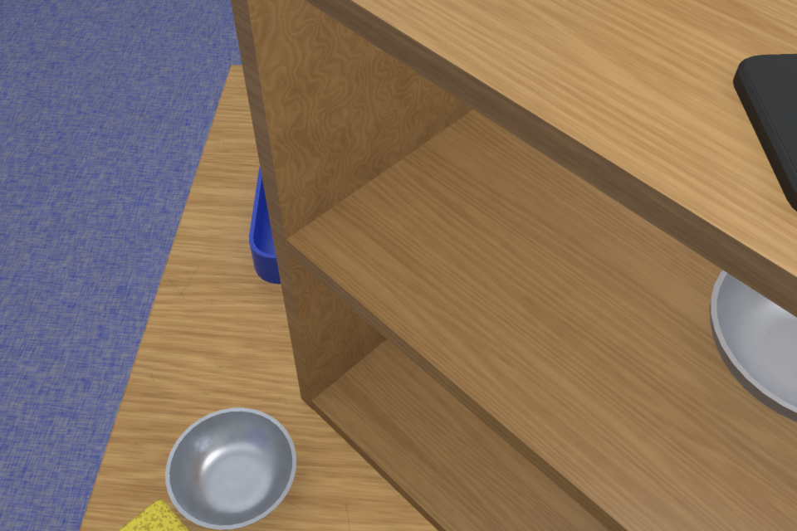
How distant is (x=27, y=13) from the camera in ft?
6.752

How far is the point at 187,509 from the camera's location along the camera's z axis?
1.928ft

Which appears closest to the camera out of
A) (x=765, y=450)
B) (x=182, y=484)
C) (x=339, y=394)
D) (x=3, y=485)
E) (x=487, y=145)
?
(x=765, y=450)

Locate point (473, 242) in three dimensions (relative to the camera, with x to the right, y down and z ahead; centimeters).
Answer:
(4.5, -1.4, 49.4)

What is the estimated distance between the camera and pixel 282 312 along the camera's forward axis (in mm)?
720

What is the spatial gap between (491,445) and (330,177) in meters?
0.259

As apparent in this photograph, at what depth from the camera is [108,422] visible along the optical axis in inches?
53.58

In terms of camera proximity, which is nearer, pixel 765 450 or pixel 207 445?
pixel 765 450

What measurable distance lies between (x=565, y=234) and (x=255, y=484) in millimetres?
302

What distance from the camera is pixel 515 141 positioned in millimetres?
548

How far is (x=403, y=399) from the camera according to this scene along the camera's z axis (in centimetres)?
65.2

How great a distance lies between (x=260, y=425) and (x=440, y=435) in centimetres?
13.9

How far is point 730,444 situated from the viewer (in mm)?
413

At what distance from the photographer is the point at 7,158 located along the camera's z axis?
1742 millimetres

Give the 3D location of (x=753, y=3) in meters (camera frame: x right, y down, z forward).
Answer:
(0.133, -0.098, 0.308)

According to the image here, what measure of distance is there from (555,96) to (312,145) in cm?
21.1

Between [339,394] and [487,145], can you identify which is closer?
[487,145]

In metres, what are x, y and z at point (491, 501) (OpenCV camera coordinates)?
(0.068, 0.172, 0.600)

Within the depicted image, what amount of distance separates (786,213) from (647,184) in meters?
0.041

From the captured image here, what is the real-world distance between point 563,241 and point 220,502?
320 mm

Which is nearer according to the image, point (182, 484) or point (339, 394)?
point (182, 484)

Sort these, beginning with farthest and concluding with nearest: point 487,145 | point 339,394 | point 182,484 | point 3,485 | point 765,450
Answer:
point 3,485
point 339,394
point 182,484
point 487,145
point 765,450

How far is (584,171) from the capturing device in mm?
267
